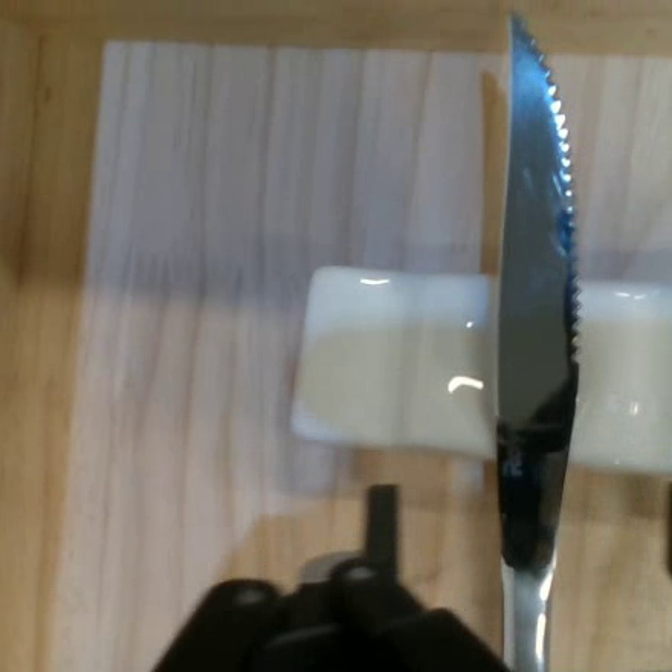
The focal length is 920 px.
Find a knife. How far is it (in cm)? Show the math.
Pixel: (538, 271)
Opposite edges: (498, 345), (573, 345)
Size in the image = 573 - 498 = 75 px
Physical size ≈ 1.6 cm
Depth = focal length × physical size / size in the image = 920 × 1.6 / 75 = 19.6 cm
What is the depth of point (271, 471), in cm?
24.0
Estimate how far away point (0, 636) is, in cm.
25.5
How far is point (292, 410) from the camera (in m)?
0.22
